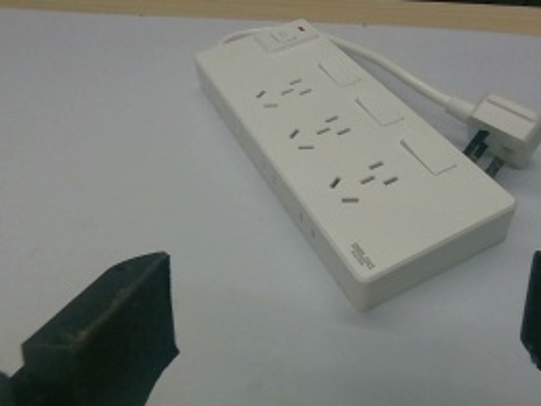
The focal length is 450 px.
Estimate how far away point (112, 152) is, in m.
0.287
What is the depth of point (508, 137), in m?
0.228
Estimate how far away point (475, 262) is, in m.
0.217
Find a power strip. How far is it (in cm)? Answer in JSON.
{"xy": [396, 208], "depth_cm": 20.8}
